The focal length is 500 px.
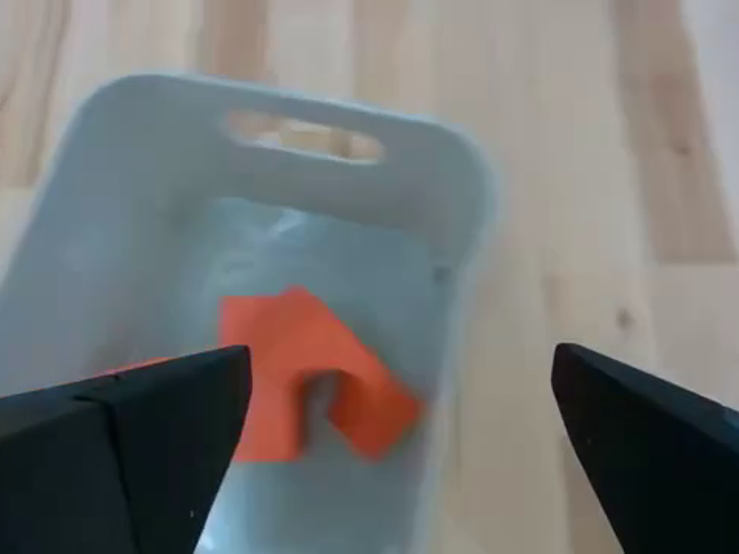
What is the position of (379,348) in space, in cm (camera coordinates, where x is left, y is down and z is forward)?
(-0.4, 3.1, 21.7)

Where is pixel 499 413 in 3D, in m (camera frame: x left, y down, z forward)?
(-0.055, 0.058, 0.212)

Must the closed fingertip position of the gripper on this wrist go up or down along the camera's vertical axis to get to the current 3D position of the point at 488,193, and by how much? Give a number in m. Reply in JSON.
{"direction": "up", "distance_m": 0.047}

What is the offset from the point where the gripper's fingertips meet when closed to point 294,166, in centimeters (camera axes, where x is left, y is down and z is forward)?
(3.7, -6.3, 8.6)

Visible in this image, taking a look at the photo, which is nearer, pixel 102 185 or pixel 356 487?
pixel 102 185

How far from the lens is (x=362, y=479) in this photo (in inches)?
7.98

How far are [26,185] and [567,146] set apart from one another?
26.7 cm

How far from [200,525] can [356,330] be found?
142 mm

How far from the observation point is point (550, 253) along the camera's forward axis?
23.1 cm

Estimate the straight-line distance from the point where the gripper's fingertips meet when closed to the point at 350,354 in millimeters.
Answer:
73

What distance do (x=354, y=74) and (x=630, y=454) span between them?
0.743 ft

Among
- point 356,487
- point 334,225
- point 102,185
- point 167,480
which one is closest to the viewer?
point 167,480

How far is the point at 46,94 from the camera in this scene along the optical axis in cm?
25.4

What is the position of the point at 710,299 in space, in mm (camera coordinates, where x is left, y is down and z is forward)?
(-153, 10, 225)

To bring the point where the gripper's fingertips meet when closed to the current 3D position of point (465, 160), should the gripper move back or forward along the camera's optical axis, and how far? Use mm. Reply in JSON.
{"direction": "forward", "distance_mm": 54}

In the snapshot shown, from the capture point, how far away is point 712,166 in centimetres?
24.3

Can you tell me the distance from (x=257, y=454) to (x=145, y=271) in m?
0.09

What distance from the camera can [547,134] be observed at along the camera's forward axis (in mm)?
248

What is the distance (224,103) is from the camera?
0.544ft

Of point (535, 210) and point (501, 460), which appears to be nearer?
point (501, 460)

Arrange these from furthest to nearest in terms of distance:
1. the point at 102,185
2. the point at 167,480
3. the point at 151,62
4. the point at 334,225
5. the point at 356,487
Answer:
the point at 151,62, the point at 334,225, the point at 356,487, the point at 102,185, the point at 167,480

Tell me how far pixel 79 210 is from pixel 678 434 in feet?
0.59

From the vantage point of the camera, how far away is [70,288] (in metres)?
0.17

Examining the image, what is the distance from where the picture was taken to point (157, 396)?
70 millimetres

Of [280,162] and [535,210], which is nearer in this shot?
[280,162]

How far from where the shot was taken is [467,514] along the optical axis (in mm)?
201

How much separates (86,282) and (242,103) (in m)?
0.08
